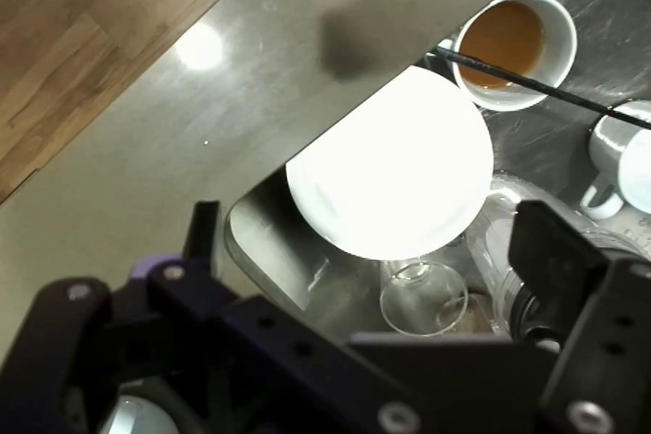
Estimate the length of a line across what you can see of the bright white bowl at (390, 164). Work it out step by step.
Real size ≈ 15.7 cm
Edge pixels: (322, 237), (481, 114)
Apparent size = √((481 − 322)² + (237 − 114)²) = 201 px
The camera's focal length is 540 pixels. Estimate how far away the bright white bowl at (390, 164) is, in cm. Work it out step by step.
Depth = focal length × real size / apparent size = 540 × 15.7 / 201 = 42.2 cm
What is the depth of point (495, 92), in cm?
42.8
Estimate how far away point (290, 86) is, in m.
0.299
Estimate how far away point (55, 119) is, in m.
1.311
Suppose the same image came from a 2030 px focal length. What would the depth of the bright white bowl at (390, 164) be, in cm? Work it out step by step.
Depth = focal length × real size / apparent size = 2030 × 15.7 / 201 = 158.6 cm
